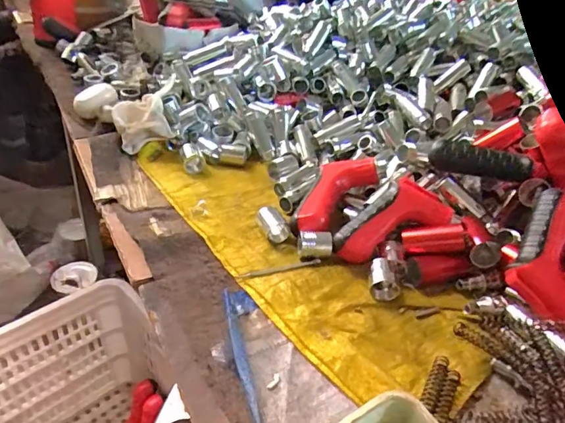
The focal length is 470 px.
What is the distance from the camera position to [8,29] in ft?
5.323

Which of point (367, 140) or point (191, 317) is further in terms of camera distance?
point (367, 140)

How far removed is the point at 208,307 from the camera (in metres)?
0.436

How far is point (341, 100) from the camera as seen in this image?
28.61 inches

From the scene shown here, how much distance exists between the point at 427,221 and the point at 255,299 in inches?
8.02

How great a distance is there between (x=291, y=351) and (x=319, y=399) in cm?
4.8

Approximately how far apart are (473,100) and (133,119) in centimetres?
49.0

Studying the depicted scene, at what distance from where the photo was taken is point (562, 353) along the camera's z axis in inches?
15.40

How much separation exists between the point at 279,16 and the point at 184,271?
0.567 metres

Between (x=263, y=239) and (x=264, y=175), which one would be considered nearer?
(x=263, y=239)

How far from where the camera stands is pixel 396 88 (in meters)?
0.720

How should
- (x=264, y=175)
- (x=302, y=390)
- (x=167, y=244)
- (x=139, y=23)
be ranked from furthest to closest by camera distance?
(x=139, y=23) → (x=264, y=175) → (x=167, y=244) → (x=302, y=390)

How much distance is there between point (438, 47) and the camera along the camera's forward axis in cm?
76.8

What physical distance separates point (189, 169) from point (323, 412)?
1.211ft

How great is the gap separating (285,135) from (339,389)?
380mm

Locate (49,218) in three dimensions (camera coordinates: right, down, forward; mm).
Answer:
(-673, 20, 1352)

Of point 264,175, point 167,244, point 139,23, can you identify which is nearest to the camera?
point 167,244

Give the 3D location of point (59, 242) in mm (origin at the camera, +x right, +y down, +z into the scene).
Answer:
(-576, 79, 1208)

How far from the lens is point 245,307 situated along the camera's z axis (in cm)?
43.3

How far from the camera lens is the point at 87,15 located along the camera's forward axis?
996 mm

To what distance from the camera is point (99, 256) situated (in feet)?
3.521

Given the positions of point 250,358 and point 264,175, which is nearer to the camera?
point 250,358

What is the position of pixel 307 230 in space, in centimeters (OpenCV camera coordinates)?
(2.7, 2.0, 50.9)
